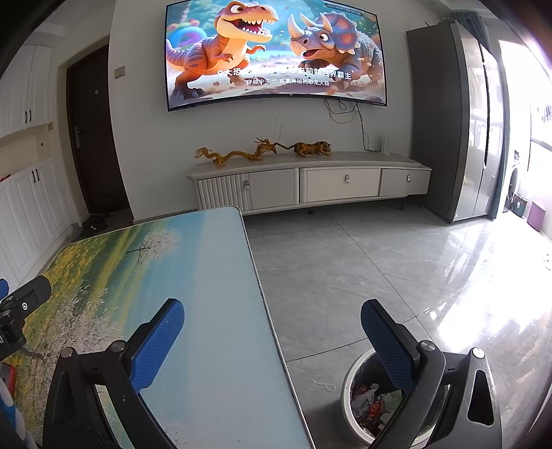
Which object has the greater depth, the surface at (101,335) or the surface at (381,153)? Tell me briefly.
the surface at (381,153)

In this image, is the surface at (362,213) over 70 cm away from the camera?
yes

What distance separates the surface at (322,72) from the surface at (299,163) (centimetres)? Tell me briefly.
Straight line: 68.7 cm.

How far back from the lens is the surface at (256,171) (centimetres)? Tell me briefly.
Roughly 113.8 cm.

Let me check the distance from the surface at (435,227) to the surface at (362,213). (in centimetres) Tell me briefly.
The distance is about 60.7 cm.

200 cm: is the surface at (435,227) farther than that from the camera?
no

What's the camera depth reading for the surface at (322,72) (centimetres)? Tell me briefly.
That's 104.2 cm.

